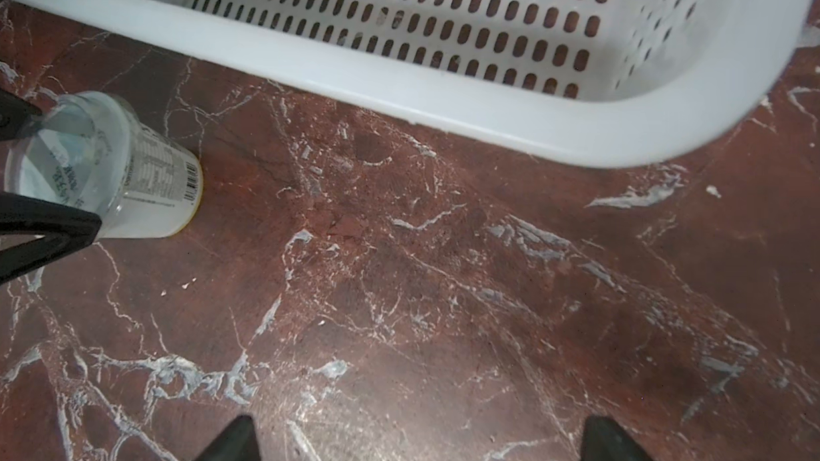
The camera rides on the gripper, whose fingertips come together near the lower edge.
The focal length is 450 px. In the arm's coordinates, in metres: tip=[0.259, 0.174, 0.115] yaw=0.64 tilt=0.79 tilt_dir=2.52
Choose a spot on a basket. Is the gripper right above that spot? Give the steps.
Basket: pixel (602, 68)
Spot straight below the gripper: (491, 381)
Gap right in the picture ~ 0.056 m
Gap up in the picture ~ 0.124 m
Picture right, in the arm's axes = (cos(yaw), sin(yaw)) = (cos(0.64), sin(0.64)) = (0.802, 0.597)
Picture up, in the arm's axes = (-sin(yaw), cos(yaw)) = (-0.597, 0.802)
Move = gap right * picture right + gap up * picture up = 0.056 * (0.802, 0.597) + 0.124 * (-0.597, 0.802) = (-0.029, 0.133) m
New position = tip + move = (0.259, 0.174) + (-0.029, 0.133) = (0.230, 0.307) m
Distance to move = sqrt((-0.029)**2 + 0.133**2) = 0.136 m
Lined up (within 0.02 m)? 0.136 >= 0.02, so no
